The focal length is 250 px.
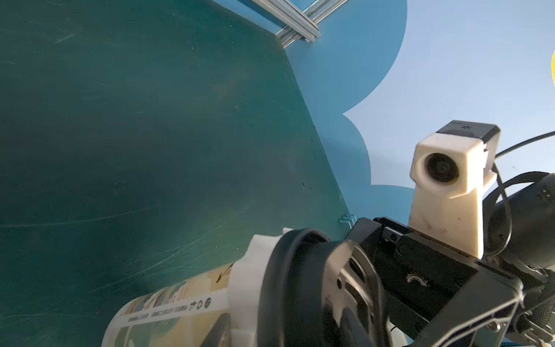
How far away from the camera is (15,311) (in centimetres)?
14.5

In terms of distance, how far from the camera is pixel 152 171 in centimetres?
23.1

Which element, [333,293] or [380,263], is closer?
[333,293]

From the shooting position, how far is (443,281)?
0.475 ft

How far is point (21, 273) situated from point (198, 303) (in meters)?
0.122

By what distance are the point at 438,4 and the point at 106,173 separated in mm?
642

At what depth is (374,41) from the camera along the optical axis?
0.559 metres

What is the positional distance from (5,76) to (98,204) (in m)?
0.096

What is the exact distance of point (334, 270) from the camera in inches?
3.59

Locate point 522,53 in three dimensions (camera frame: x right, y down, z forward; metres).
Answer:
(0.473, -0.217, 0.449)

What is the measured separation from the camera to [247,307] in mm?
86

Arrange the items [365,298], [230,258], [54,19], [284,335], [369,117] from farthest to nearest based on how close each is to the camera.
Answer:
[369,117]
[230,258]
[54,19]
[365,298]
[284,335]

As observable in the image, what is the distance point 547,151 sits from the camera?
1.534 feet

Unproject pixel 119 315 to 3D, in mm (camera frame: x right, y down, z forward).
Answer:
(-106, 89, 170)

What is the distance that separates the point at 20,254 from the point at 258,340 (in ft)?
0.542

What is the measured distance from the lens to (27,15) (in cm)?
18.7

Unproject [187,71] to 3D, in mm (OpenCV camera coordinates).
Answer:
(-108, -115, 299)

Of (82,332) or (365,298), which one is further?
(82,332)

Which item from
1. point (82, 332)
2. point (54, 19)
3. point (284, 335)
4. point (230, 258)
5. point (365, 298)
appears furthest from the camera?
point (230, 258)

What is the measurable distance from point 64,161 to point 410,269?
250mm

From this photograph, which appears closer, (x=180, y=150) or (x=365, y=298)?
(x=365, y=298)

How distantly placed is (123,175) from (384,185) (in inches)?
23.02

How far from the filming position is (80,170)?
0.188 metres
